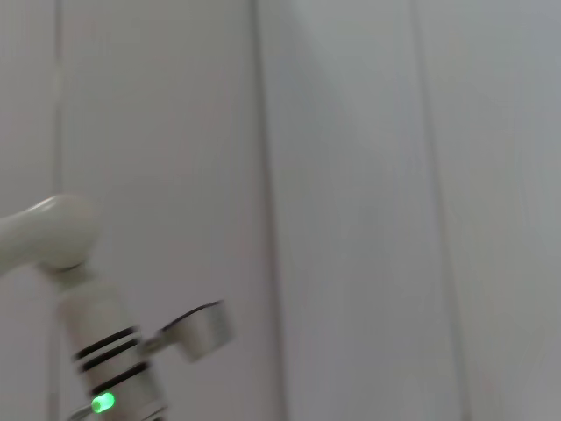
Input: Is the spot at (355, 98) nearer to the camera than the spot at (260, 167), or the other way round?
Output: The spot at (260, 167) and the spot at (355, 98) differ in depth, and the closer of them is the spot at (355, 98).
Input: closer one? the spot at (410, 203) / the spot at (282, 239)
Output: Between the spot at (410, 203) and the spot at (282, 239), the one closer to the camera is the spot at (410, 203).
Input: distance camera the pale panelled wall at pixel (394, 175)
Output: The estimated depth of the pale panelled wall at pixel (394, 175) from the camera is 0.674 meters.
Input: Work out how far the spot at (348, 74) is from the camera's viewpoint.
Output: From the viewpoint of this photo, the spot at (348, 74) is 0.758 meters away.
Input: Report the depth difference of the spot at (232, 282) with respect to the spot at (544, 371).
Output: Along the depth axis, the spot at (232, 282) lies beyond the spot at (544, 371) by 0.512 meters.
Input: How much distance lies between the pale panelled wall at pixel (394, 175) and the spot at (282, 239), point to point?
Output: The spot at (282, 239) lies at a distance from the pale panelled wall at pixel (394, 175) of about 0.321 meters.
